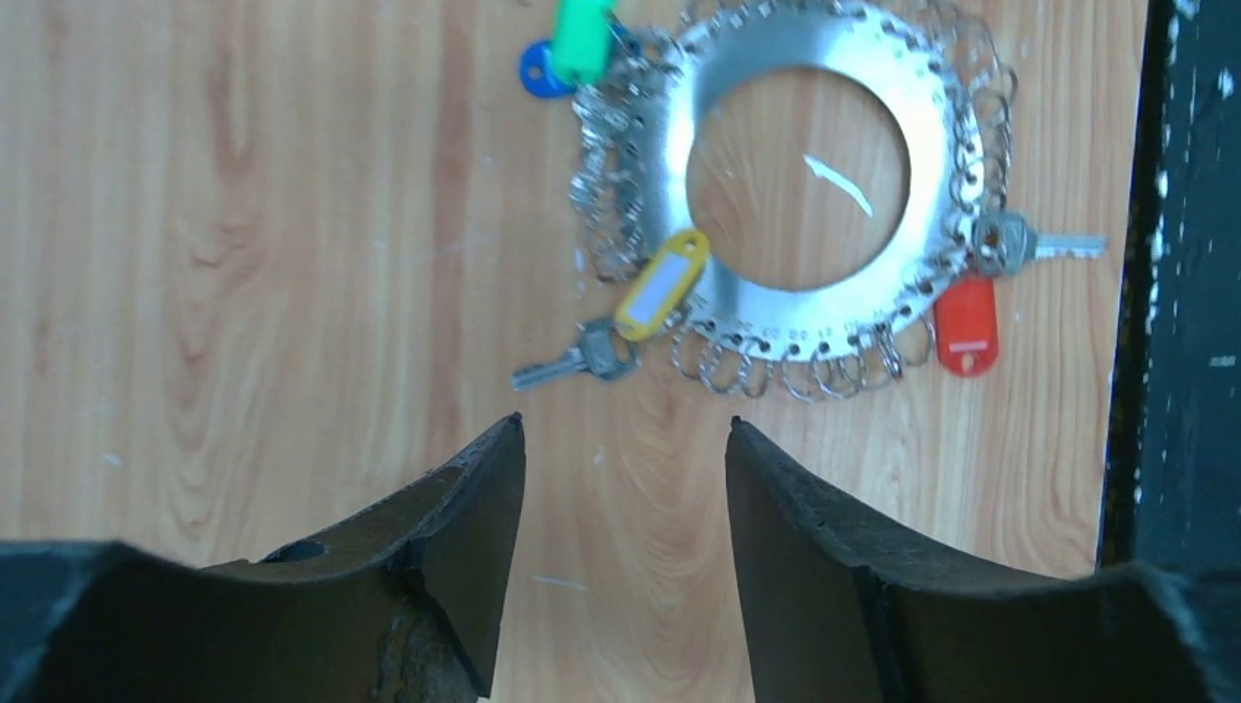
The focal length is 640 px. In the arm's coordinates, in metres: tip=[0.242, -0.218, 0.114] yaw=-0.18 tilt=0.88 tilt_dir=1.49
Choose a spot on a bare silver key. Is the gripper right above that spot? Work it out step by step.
Bare silver key: pixel (1025, 242)
Spot straight below the gripper: (656, 396)
Offset right in the picture ≈ 0.140 m
Offset up in the picture ≈ 0.061 m
Picture right, in the arm's axes = (cos(yaw), sin(yaw)) = (cos(-0.18), sin(-0.18)) = (0.984, -0.179)
Picture up, in the arm's axes = (-sin(yaw), cos(yaw)) = (0.179, 0.984)
Move = offset right × picture right + offset up × picture up = 0.140 × (0.984, -0.179) + 0.061 × (0.179, 0.984) = (0.149, 0.035) m
Target = tip + move = (0.242, -0.218) + (0.149, 0.035) = (0.391, -0.183) m
Distance to move = √(0.149² + 0.035²) = 0.153 m
Lined up (within 0.02 m)? 0.153 ≥ 0.02, so no
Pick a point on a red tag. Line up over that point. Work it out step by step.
Red tag: pixel (966, 327)
Spot straight below the gripper: (656, 396)
Offset right in the picture ≈ 0.120 m
Offset up in the picture ≈ 0.028 m
Picture right, in the arm's axes = (cos(yaw), sin(yaw)) = (cos(-0.18), sin(-0.18)) = (0.984, -0.179)
Picture up, in the arm's axes = (-sin(yaw), cos(yaw)) = (0.179, 0.984)
Move = offset right × picture right + offset up × picture up = 0.120 × (0.984, -0.179) + 0.028 × (0.179, 0.984) = (0.123, 0.006) m
Target = tip + move = (0.242, -0.218) + (0.123, 0.006) = (0.365, -0.212) m
Distance to move = √(0.123² + 0.006²) = 0.123 m
Lined up to begin with (within 0.02 m)? 0.123 ≥ 0.02, so no
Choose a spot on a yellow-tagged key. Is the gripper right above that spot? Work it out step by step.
Yellow-tagged key: pixel (662, 286)
Spot straight below the gripper: (656, 396)
Offset right in the picture ≈ 0.002 m
Offset up in the picture ≈ 0.042 m
Picture right, in the arm's axes = (cos(yaw), sin(yaw)) = (cos(-0.18), sin(-0.18)) = (0.984, -0.179)
Picture up, in the arm's axes = (-sin(yaw), cos(yaw)) = (0.179, 0.984)
Move = offset right × picture right + offset up × picture up = 0.002 × (0.984, -0.179) + 0.042 × (0.179, 0.984) = (0.009, 0.041) m
Target = tip + move = (0.242, -0.218) + (0.009, 0.041) = (0.251, -0.177) m
Distance to move = √(0.009² + 0.041²) = 0.042 m
Lined up (within 0.02 m)? 0.042 ≥ 0.02, so no
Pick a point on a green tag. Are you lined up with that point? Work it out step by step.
Green tag: pixel (581, 35)
Spot straight below the gripper: (656, 396)
Offset right in the picture ≈ -0.029 m
Offset up in the picture ≈ 0.138 m
Picture right, in the arm's axes = (cos(yaw), sin(yaw)) = (cos(-0.18), sin(-0.18)) = (0.984, -0.179)
Picture up, in the arm's axes = (-sin(yaw), cos(yaw)) = (0.179, 0.984)
Move = offset right × picture right + offset up × picture up = -0.029 × (0.984, -0.179) + 0.138 × (0.179, 0.984) = (-0.004, 0.141) m
Target = tip + move = (0.242, -0.218) + (-0.004, 0.141) = (0.238, -0.077) m
Distance to move = √((-0.004)² + 0.141²) = 0.141 m
Lined up (within 0.02 m)? 0.141 ≥ 0.02, so no
